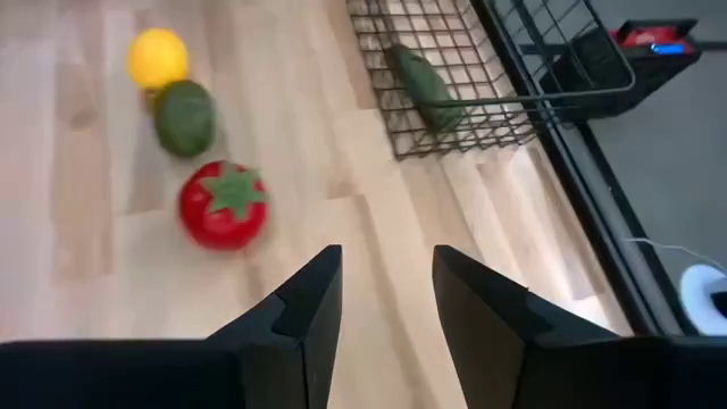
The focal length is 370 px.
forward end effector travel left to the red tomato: 14.7 cm
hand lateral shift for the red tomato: left: 10.8 cm
